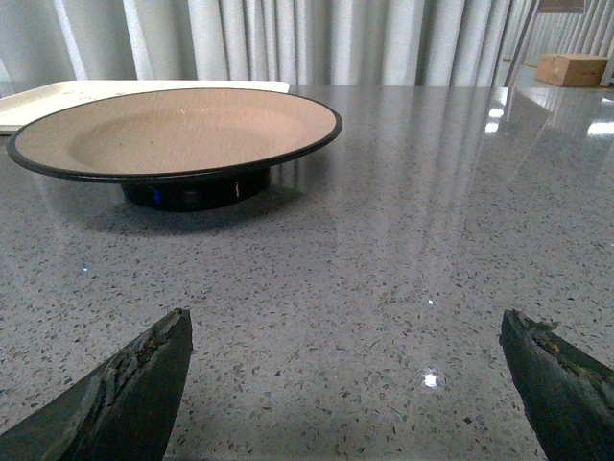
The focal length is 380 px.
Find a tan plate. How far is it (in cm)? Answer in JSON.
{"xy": [193, 133], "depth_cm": 33.3}
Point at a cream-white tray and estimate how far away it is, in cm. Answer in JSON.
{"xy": [22, 108], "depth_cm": 49.9}
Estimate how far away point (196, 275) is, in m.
0.193
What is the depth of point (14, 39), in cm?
67.5
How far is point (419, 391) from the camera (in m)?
0.135
